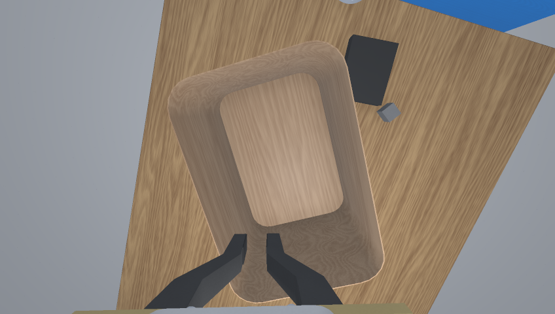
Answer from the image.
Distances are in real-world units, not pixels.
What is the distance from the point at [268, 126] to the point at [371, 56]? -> 27.3 cm
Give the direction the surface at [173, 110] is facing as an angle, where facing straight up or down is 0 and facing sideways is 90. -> 90°
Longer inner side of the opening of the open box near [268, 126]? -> 36.0 cm
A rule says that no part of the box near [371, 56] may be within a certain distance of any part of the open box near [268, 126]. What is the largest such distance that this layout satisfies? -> 2.9 cm
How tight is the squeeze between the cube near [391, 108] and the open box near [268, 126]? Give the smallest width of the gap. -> 11.7 cm
